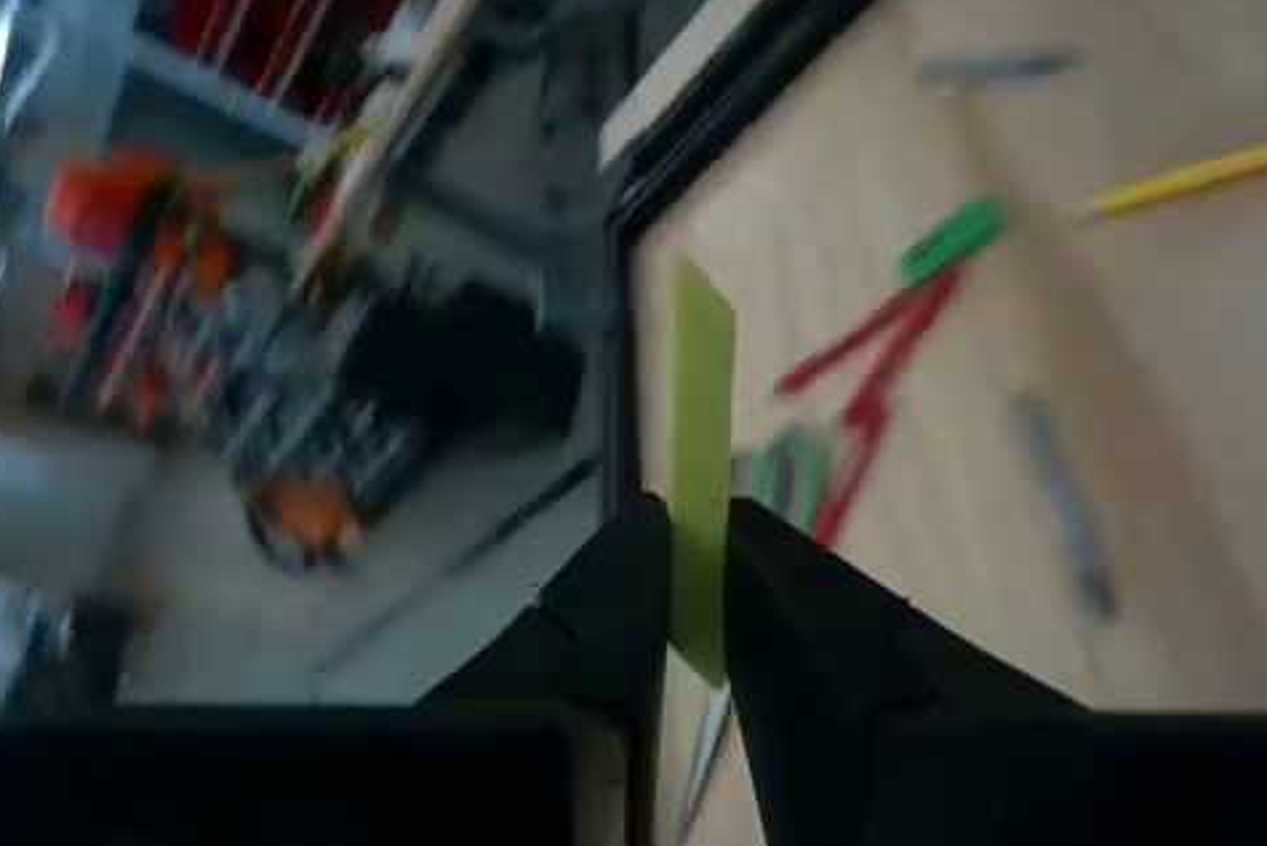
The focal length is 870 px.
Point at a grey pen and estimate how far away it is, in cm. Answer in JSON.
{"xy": [1078, 527], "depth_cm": 28.3}
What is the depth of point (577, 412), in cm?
251.0
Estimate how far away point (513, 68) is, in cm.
347.4
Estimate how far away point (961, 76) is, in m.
0.410
